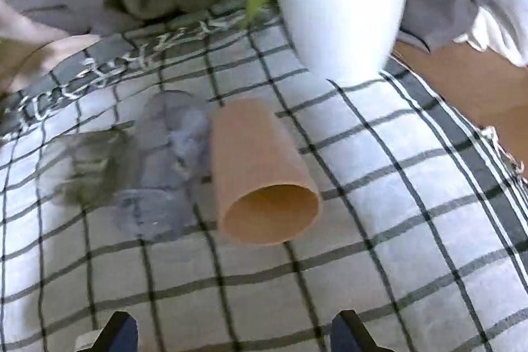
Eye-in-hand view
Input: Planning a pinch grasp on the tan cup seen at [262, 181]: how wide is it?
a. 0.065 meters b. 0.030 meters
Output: a
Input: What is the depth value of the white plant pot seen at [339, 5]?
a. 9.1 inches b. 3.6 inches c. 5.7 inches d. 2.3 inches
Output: a
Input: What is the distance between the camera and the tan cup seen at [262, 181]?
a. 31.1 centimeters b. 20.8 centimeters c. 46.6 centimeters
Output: b
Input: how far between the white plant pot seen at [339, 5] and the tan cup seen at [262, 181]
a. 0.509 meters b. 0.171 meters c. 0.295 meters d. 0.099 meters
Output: b
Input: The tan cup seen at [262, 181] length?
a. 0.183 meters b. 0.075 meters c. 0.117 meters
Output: c
